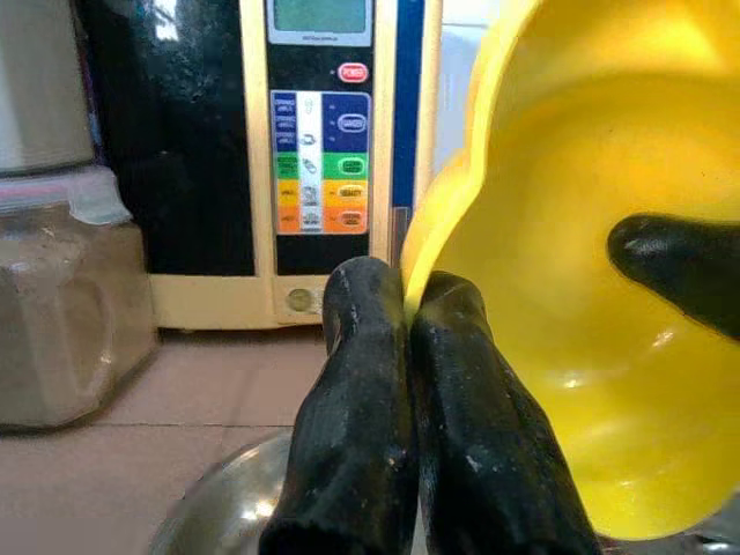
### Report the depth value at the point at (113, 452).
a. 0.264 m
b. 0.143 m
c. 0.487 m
a. 0.264 m

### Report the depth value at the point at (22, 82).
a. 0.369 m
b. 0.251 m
b. 0.251 m

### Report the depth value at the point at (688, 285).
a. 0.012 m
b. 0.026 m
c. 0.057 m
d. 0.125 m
d. 0.125 m

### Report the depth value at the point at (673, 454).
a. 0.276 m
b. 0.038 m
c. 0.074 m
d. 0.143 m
d. 0.143 m

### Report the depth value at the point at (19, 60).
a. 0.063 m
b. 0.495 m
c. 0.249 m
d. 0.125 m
c. 0.249 m

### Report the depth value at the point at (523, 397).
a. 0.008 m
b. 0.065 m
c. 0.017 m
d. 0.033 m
b. 0.065 m

